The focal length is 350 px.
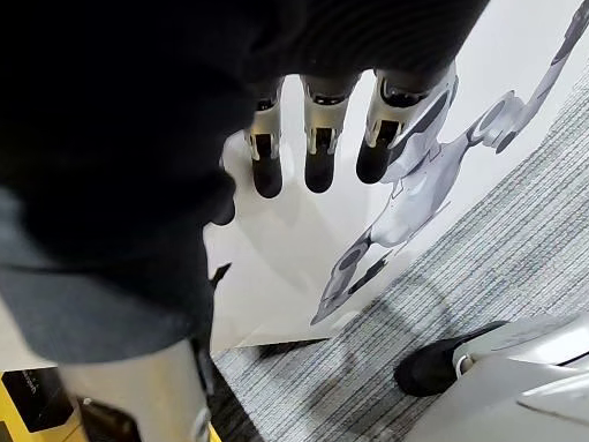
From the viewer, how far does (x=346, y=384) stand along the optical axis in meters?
0.558

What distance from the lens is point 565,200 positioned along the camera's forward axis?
51.4 cm

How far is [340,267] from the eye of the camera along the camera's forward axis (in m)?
0.350

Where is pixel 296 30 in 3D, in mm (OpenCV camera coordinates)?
(0, -28, 53)

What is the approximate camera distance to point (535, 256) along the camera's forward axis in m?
0.517

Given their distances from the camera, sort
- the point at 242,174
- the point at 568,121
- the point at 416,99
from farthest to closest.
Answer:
the point at 568,121 → the point at 242,174 → the point at 416,99

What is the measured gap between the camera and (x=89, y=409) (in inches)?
2.36

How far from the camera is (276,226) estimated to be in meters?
0.201

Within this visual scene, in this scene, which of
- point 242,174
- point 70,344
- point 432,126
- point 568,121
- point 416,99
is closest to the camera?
point 70,344

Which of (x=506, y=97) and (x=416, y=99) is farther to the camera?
(x=506, y=97)

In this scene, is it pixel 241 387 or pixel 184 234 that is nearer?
pixel 184 234

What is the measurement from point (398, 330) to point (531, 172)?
1.037 feet

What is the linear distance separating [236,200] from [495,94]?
0.256 metres

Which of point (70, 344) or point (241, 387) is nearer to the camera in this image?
point (70, 344)

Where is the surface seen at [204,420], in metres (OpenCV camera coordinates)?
(-0.020, 0.044, 0.074)

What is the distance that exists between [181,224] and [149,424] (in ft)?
0.133

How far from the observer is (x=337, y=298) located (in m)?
0.432

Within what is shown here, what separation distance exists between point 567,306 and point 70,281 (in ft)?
2.060

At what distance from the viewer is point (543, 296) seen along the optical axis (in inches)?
19.87

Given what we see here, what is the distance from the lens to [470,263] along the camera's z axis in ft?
1.765

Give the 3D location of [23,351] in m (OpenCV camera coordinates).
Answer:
(-0.105, 0.050, 0.132)

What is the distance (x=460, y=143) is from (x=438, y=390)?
1.202 feet

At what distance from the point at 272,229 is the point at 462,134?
0.719 feet
